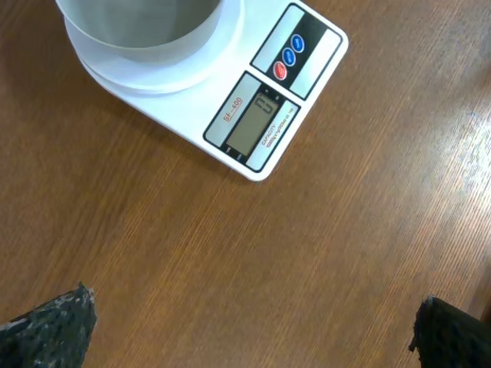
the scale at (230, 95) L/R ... left
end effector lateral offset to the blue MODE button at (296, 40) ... 0.031 m right
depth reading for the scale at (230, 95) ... 0.280 m
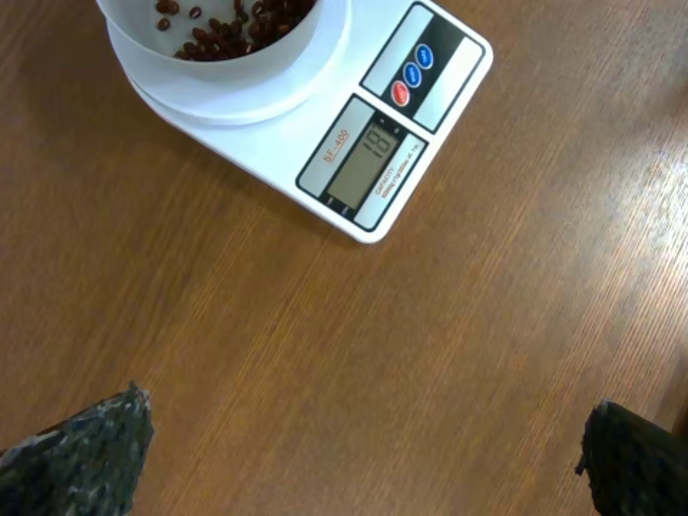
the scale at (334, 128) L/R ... left
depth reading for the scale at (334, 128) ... 0.280 m
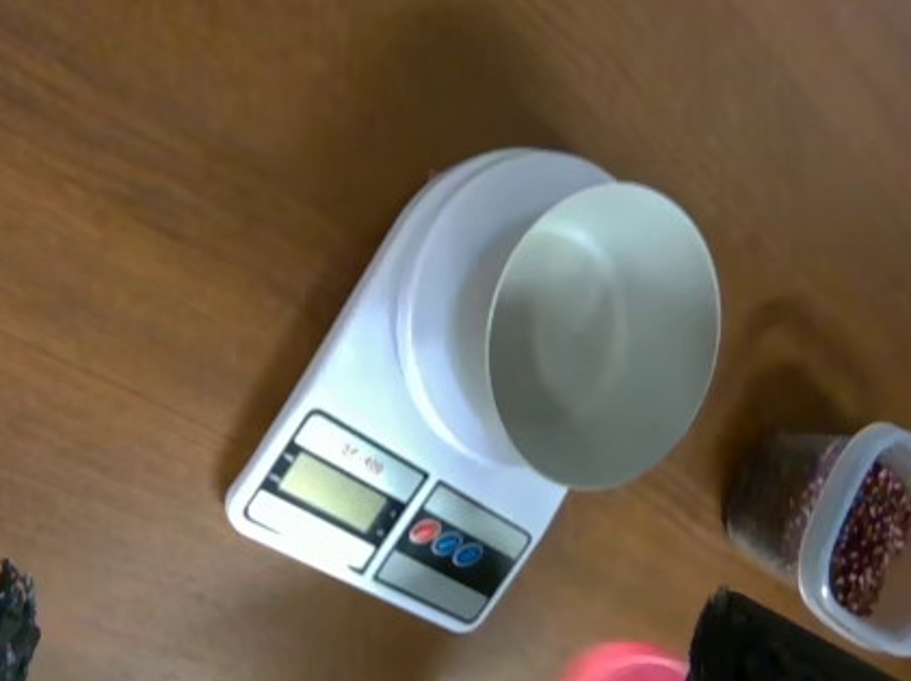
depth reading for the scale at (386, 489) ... 0.316 m
